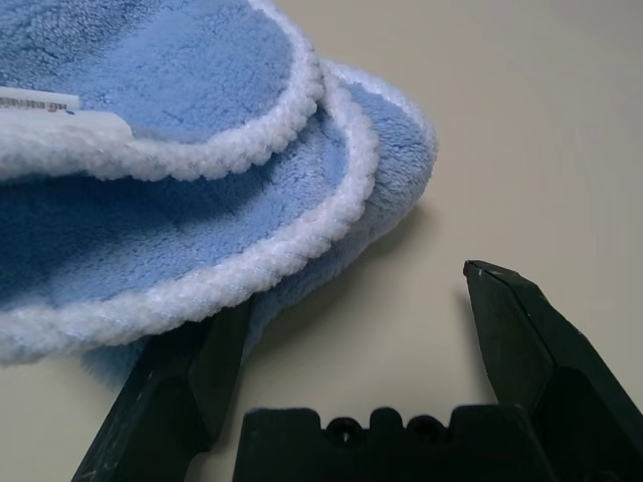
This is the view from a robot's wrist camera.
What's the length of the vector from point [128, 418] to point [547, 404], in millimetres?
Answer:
~80 mm
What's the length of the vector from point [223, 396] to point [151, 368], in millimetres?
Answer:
~21 mm
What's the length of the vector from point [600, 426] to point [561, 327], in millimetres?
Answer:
~20 mm
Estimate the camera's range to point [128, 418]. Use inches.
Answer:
~2.6 in
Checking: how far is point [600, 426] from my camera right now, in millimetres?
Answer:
~68 mm
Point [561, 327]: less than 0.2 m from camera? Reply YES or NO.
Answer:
YES
